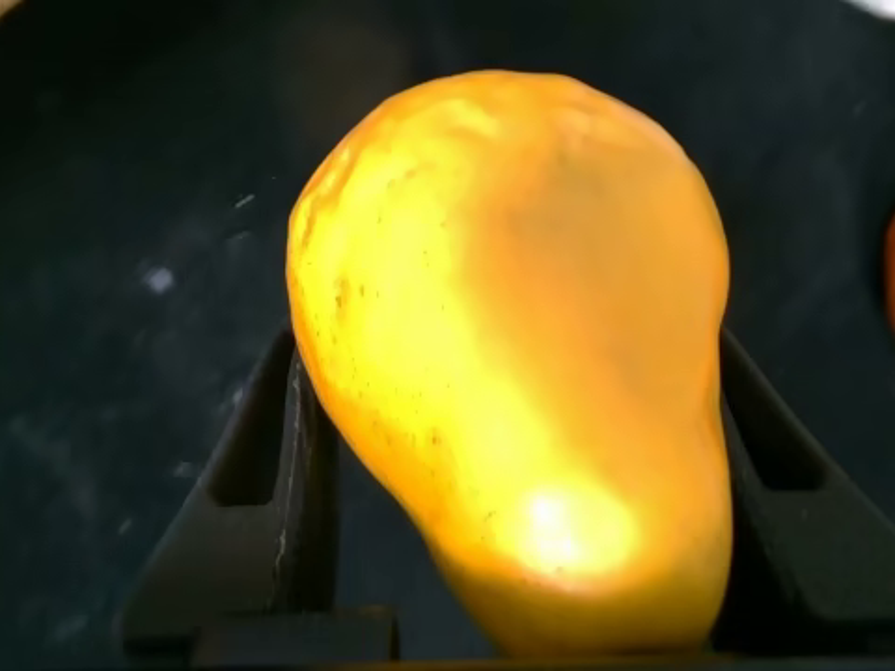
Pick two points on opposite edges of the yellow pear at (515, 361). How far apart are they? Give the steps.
Actual size: about 5.2 cm
Edges: (306, 365), (718, 359)
Size in pixels = sqrt((718 - 306)^2 + (365 - 359)^2) = 412 px
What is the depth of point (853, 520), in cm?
6.9
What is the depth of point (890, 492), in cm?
20.4
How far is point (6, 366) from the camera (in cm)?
15.4
